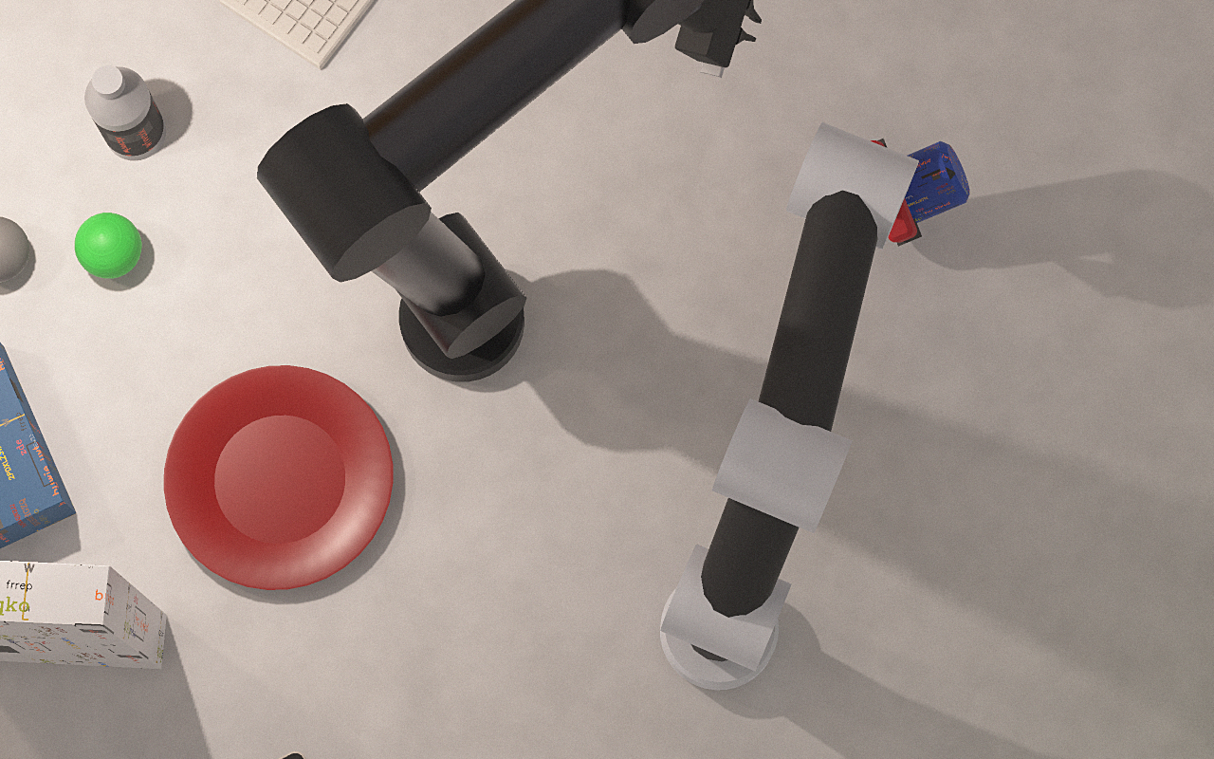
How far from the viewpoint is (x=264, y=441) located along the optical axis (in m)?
2.406

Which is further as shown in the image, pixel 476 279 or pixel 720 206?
pixel 720 206

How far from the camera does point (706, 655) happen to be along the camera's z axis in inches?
90.63

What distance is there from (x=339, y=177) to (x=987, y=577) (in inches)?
33.83

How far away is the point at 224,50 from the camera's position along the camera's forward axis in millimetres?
2513

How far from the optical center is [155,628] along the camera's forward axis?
231.1 centimetres

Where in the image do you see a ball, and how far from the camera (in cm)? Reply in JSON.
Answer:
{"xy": [107, 245], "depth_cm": 239.3}

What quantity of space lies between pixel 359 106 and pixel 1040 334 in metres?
0.738

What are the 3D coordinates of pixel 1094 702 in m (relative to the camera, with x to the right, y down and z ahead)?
(0.475, 0.315, 2.347)

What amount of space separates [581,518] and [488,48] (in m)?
0.615

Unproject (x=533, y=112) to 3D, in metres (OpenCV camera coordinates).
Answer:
(-0.076, -0.277, 2.497)

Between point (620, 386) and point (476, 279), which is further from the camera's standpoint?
point (620, 386)

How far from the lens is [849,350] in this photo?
2.109m

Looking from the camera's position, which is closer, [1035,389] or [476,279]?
[476,279]

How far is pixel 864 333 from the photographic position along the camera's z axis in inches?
96.00

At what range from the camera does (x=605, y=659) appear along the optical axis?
2356mm

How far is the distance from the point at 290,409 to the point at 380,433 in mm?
96

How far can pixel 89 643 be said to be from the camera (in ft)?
7.196
